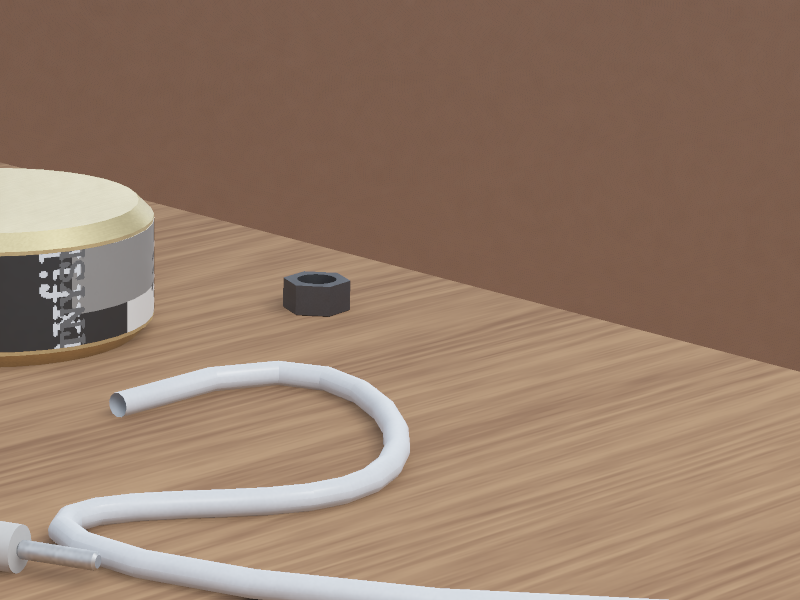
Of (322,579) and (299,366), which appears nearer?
(322,579)

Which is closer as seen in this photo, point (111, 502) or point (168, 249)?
point (111, 502)

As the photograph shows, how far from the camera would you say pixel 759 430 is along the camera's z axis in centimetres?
73.2

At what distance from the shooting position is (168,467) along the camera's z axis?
0.694m

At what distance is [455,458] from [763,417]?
0.279 ft

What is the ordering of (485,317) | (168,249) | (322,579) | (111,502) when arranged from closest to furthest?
(322,579), (111,502), (485,317), (168,249)

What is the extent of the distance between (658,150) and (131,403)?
3.410 m

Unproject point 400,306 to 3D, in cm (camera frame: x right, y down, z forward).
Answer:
(0.0, 0.2, 83.7)

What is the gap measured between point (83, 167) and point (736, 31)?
1519 millimetres

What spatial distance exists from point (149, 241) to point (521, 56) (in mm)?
4015

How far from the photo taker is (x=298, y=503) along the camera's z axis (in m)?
0.662

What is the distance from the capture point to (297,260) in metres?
0.885

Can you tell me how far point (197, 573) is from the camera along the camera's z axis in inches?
24.15

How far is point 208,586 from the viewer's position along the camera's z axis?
61.3 centimetres

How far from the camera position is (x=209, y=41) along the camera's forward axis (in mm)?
4853

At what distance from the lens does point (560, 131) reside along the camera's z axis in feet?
13.832

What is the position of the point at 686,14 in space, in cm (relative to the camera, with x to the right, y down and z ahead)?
(49.2, -49.1, 521.7)
